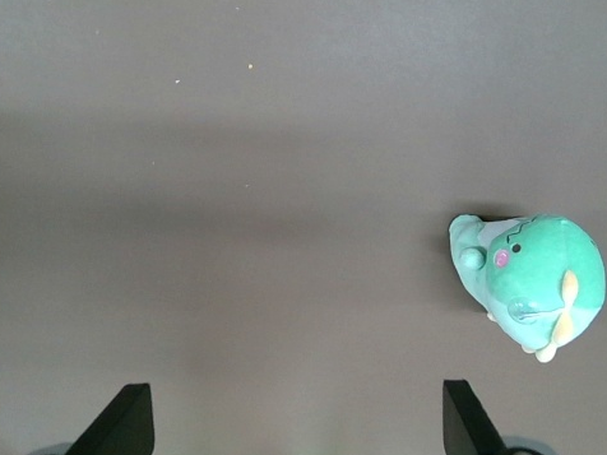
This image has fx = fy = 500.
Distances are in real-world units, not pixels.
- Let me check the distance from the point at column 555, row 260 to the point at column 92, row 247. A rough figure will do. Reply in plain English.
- roughly 515 mm
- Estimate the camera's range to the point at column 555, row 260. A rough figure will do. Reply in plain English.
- 404 mm from the camera.
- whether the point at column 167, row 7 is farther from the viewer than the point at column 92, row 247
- no
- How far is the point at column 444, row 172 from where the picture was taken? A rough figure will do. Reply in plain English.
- About 557 mm from the camera.
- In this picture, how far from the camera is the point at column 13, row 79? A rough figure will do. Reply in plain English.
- It's 559 mm away.
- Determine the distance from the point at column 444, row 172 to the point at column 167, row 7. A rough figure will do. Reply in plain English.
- I'd say 353 mm.
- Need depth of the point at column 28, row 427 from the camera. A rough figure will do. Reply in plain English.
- It's about 706 mm away.
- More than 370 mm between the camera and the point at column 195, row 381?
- yes
